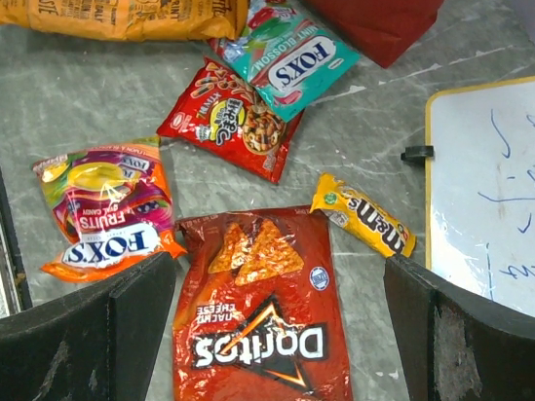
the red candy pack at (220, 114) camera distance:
42.0 cm
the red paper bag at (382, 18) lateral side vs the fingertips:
right
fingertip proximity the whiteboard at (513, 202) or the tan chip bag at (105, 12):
the whiteboard
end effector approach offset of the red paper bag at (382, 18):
36.2 cm
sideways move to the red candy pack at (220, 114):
7.8 cm left
